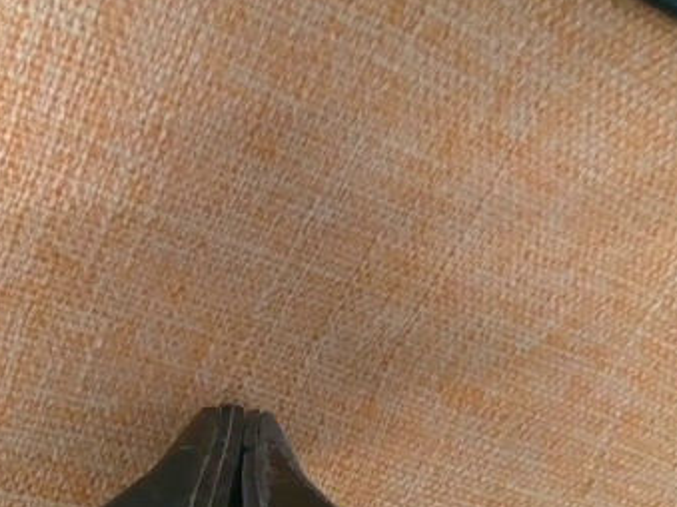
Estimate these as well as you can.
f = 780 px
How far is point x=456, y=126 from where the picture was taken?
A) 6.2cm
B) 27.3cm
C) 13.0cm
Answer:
C
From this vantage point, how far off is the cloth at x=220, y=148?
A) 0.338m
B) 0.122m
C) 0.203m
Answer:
B
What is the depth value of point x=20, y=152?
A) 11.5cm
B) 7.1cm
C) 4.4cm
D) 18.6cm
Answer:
A
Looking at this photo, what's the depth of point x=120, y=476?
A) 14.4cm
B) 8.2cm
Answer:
A
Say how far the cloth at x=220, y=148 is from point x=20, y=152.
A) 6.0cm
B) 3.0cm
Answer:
B
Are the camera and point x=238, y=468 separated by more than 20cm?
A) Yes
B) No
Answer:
B
